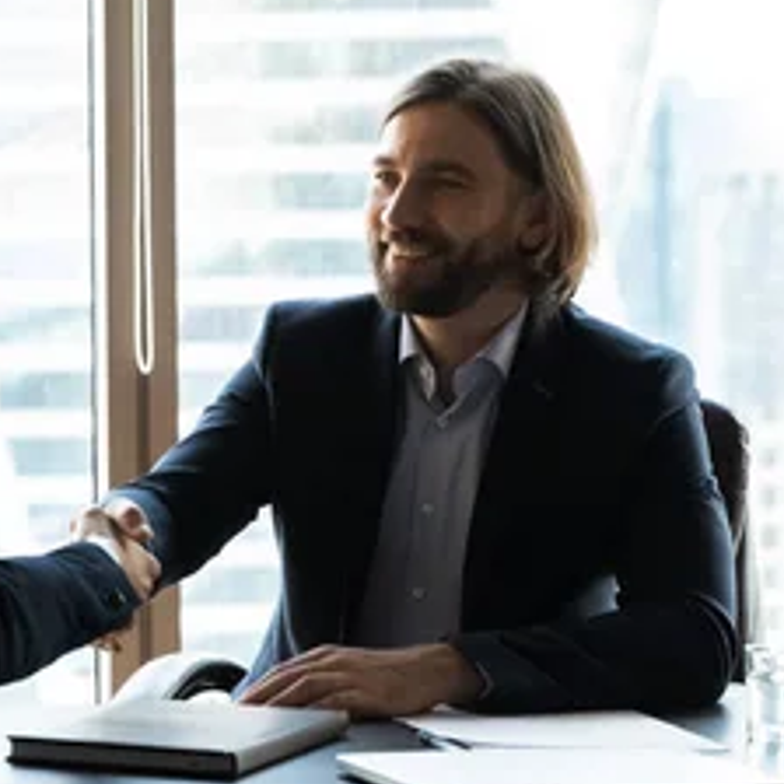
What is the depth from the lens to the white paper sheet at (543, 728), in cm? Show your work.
Opposite edges: (410, 730), (693, 732)
Physical size parallel to the image plane ≈ 23.4 cm
Size in the image = √((693 - 410)² + (732 - 730)²) = 283 px
Focal length ≈ 2620 px
Distance from the camera = focal length · physical size / size in the image = 2620 · 23.4 / 283 = 216.6 cm
